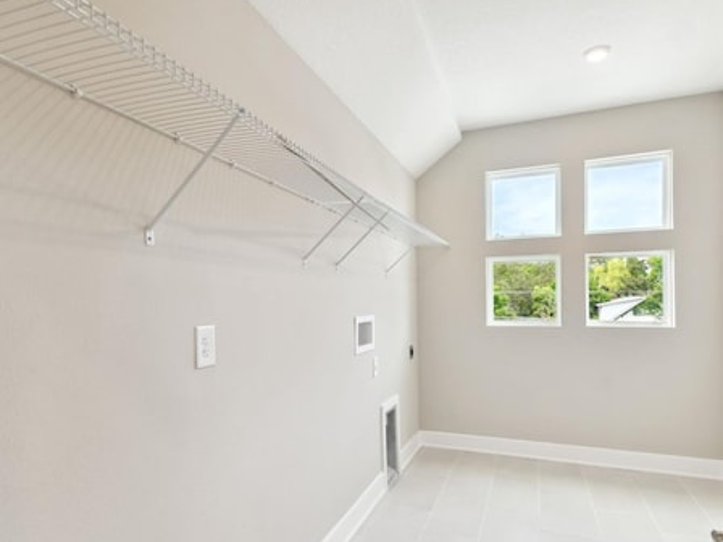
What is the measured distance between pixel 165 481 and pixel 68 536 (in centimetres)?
27

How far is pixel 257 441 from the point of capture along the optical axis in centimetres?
152

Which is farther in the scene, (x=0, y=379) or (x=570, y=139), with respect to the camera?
(x=570, y=139)

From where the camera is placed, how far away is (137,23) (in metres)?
1.12

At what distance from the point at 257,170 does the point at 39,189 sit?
75 cm

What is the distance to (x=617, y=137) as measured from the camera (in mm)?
3273

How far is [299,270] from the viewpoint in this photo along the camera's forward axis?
6.10ft

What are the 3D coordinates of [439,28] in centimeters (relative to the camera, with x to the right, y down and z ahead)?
(42, -128, 228)

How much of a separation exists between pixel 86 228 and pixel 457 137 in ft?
10.4

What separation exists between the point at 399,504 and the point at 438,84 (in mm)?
2735

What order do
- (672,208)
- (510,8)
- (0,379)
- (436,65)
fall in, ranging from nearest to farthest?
(0,379)
(510,8)
(436,65)
(672,208)

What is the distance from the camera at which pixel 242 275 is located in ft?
4.90

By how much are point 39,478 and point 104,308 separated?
1.23 ft

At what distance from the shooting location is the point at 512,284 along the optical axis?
3.56 m

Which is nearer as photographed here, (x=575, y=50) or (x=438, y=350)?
(x=575, y=50)

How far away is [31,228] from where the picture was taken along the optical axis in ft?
2.80

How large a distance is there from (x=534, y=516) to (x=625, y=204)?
2.40 m

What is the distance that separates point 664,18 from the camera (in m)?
2.25

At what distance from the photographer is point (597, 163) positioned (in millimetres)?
3350

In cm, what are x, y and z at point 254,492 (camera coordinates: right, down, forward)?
(-40, 83, 149)

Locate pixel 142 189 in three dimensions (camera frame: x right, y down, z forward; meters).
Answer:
(-0.58, -0.21, 1.11)

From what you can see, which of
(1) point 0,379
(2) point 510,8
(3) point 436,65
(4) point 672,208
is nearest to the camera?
(1) point 0,379
